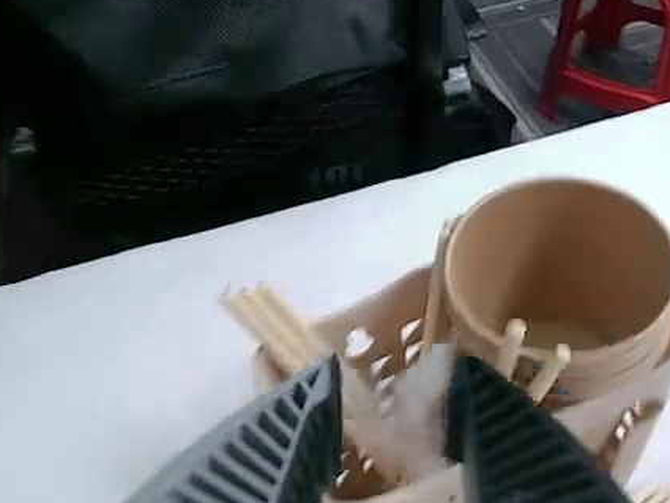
Q: Suppose the arm on whichever side of the frame is closer handles the tan paper cup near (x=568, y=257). Is that the right-side arm?
A: yes
Q: Would someone who claims the tan paper cup lies right of the image centre be mistaken?
A: no
